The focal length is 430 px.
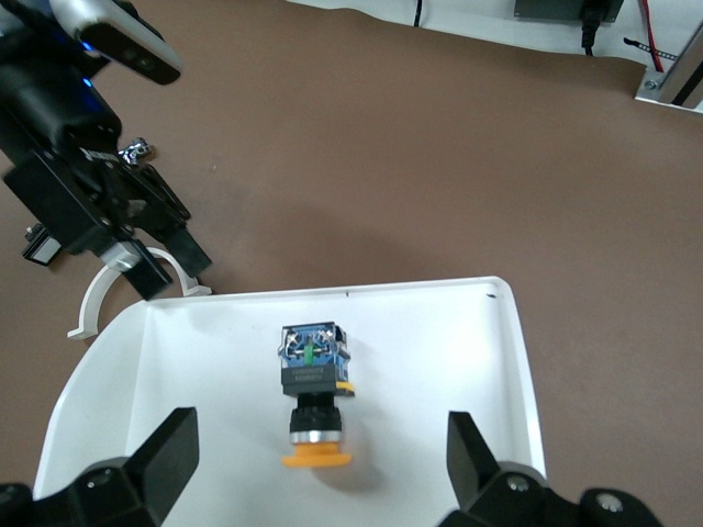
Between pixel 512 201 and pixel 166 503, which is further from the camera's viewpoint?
pixel 512 201

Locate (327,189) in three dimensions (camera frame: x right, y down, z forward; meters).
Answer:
(-0.034, -0.097, 0.545)

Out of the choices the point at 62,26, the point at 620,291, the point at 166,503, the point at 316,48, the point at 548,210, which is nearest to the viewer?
the point at 166,503

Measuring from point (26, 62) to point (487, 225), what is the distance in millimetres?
422

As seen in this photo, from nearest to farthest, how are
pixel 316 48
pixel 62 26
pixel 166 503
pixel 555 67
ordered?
pixel 166 503, pixel 62 26, pixel 555 67, pixel 316 48

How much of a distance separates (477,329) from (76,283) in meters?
0.582

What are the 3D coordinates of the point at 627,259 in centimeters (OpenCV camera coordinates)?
(28.4, -0.6, 43.7)

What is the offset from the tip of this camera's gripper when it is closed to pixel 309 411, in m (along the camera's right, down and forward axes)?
(-0.014, 0.021, 0.071)

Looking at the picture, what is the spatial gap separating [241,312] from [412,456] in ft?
0.475

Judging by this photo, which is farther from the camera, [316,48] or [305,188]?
[316,48]

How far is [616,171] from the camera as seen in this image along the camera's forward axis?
1.523 ft

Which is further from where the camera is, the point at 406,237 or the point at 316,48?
the point at 316,48

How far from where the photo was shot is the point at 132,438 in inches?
11.14

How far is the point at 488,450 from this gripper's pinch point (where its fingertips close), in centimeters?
6.6

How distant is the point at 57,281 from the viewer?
0.607m

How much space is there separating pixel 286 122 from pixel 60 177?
1.282 feet

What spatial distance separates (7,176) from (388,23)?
0.525 m

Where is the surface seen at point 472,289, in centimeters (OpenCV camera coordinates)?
(7.2, 1.5, 25.9)

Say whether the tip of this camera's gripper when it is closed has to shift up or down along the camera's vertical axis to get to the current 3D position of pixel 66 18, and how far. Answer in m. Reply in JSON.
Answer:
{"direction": "up", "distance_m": 0.188}

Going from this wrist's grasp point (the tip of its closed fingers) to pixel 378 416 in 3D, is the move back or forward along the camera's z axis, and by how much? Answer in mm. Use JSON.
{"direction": "forward", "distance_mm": 89}

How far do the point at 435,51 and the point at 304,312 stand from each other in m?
0.449

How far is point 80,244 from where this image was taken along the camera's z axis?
0.240m

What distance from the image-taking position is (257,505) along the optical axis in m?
0.255

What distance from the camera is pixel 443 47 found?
1.849 ft

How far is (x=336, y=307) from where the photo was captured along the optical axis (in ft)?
0.910

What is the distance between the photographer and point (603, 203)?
0.459m

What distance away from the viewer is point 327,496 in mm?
248
